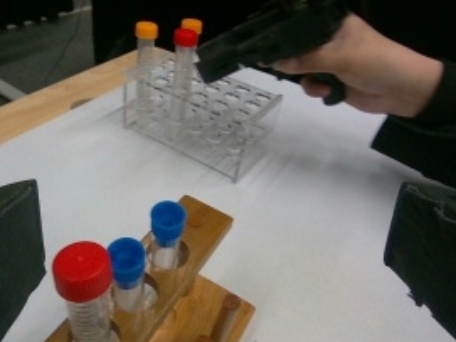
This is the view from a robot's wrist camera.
Prompt: Sweeping your eyes across this photo in one direction, from which side, right or left, should you start so that the blue cap at [165, 211] is seen before the red cap at [81, 261]?
Response: right

Prompt: After mirroring the image horizontally, which of the two has the larger x coordinate, the red cap at [81, 261] or the blue cap at [165, 211]?
Response: the red cap

